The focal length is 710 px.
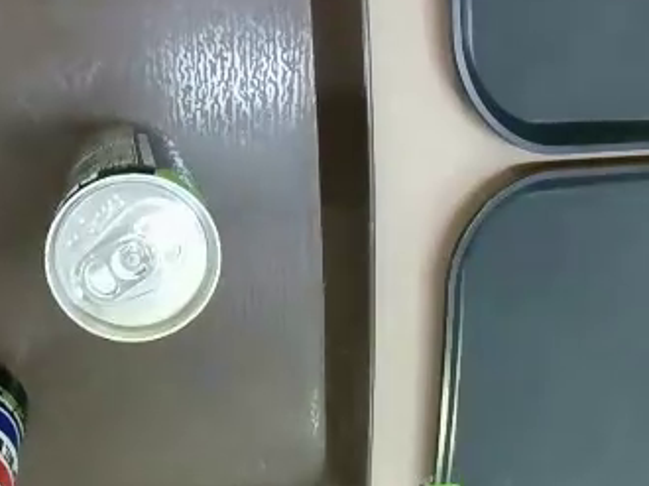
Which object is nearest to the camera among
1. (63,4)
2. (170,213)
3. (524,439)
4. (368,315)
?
(170,213)

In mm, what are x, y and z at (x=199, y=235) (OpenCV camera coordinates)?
(-36, -3, 203)

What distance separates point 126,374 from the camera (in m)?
0.334

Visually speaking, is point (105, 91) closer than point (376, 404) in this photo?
Yes

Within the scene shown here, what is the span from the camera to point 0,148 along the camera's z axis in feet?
0.943

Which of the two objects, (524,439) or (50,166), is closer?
(50,166)

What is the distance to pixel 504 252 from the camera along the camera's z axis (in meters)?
0.373

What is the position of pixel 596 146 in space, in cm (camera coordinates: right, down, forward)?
(14.8, -5.4, 36.7)

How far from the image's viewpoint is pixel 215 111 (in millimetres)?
310

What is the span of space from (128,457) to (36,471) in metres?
0.051

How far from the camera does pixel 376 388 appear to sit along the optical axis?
37.9 cm

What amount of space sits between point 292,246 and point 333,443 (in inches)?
4.56

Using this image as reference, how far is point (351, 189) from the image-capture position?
0.327 metres

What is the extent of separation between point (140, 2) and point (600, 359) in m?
0.330

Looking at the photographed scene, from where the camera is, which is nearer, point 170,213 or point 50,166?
point 170,213

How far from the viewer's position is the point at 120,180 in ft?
0.630

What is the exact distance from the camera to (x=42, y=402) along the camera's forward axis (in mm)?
326

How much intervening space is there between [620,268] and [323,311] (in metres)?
0.185

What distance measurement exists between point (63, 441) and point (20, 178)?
0.138m

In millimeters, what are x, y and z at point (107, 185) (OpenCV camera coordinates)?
(-60, -17, 191)

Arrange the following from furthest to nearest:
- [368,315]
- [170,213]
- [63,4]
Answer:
[368,315]
[63,4]
[170,213]

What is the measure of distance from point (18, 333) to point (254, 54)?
0.560ft

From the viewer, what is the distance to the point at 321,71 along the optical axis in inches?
12.44
